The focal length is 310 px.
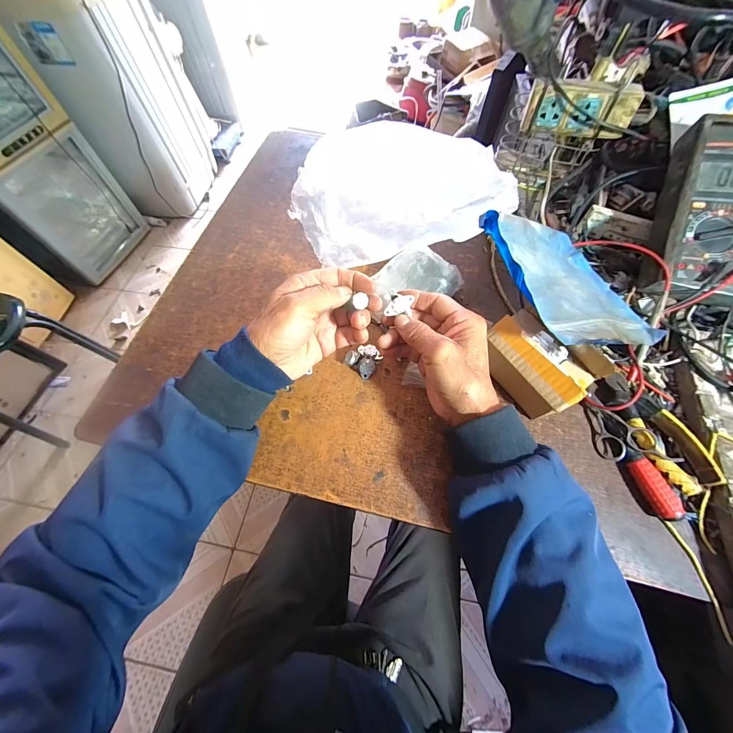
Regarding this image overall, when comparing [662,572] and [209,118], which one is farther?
[209,118]

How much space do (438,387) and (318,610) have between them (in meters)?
0.450

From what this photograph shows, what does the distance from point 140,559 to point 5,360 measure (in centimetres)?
140.5

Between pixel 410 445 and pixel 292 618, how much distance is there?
355 millimetres

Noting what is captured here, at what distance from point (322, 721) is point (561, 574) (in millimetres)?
345

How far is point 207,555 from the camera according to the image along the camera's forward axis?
0.995 metres

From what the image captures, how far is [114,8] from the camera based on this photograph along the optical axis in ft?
3.793

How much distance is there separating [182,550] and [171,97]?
2.050m

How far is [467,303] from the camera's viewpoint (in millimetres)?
425

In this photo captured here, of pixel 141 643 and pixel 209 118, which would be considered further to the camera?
pixel 209 118

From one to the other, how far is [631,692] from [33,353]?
1780 mm

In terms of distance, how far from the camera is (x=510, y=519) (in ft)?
0.807

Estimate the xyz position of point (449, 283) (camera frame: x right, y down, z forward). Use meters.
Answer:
(0.108, -0.108, 0.401)

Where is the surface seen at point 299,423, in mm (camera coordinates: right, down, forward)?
(-75, 64, 345)

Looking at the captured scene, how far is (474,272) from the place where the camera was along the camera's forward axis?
450 millimetres

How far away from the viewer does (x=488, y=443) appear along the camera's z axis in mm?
263

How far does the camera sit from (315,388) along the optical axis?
0.363 metres

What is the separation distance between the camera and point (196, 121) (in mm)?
1687

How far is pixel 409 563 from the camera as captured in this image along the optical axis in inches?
23.05

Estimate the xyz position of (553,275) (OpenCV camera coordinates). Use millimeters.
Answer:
(223, -108, 368)

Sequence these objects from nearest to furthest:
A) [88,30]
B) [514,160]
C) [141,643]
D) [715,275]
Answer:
[715,275] < [514,160] < [141,643] < [88,30]

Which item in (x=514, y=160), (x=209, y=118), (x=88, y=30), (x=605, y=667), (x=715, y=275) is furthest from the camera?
(x=209, y=118)

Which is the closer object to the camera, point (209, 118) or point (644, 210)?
point (644, 210)
